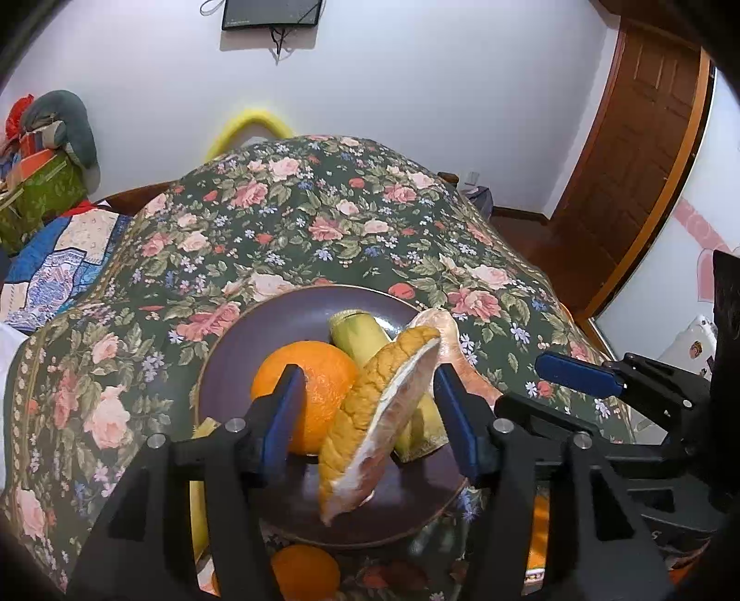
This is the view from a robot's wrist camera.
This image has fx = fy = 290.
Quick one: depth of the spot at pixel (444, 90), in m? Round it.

The camera is 1.13 metres from the spot at pixel (444, 90).

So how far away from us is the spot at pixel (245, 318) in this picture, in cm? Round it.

The spot at pixel (245, 318) sits about 20 centimetres away.

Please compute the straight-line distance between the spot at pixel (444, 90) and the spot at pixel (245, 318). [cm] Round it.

About 150 centimetres apart.

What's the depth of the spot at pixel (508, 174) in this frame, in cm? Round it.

About 163 centimetres.

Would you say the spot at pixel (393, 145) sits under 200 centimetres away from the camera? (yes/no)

Yes.

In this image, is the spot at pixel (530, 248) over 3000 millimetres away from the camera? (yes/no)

No.

